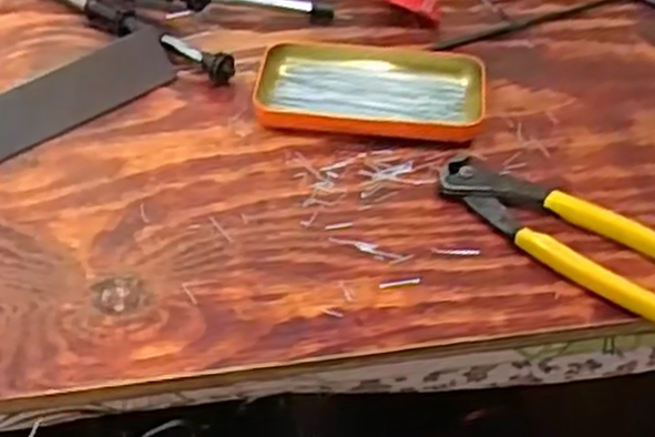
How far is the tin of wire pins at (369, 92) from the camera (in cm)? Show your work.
Endpoints: (255, 80), (485, 100)
Real size ≈ 15.2 cm
Apparent size = √((485 − 255)² + (100 − 80)²) = 231 px
Focal length ≈ 850 px
Distance from the camera = focal length × real size / apparent size = 850 × 15.2 / 231 = 55.9 cm
